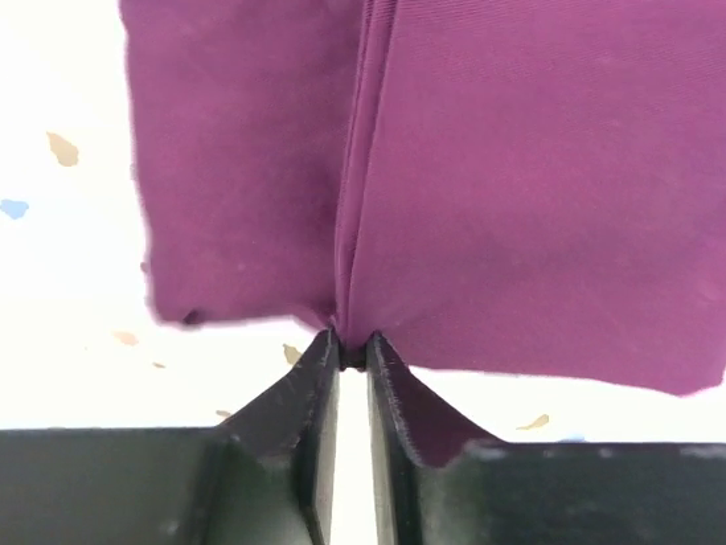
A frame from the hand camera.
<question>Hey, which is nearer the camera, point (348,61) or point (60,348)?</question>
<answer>point (348,61)</answer>
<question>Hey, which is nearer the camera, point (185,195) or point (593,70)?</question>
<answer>point (593,70)</answer>
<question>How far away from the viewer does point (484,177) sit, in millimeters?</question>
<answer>approx. 187 millimeters</answer>
